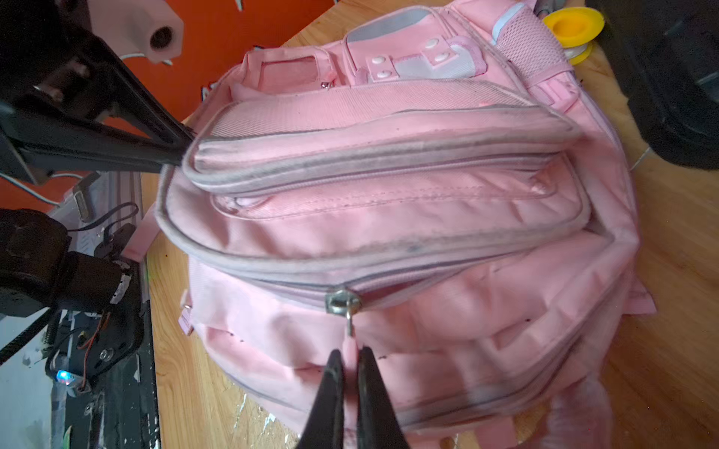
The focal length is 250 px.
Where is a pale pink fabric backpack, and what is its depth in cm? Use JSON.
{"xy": [403, 175], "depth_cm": 11.2}
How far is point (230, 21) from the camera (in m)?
0.486
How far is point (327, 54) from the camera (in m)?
0.284
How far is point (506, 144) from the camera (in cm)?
11.1
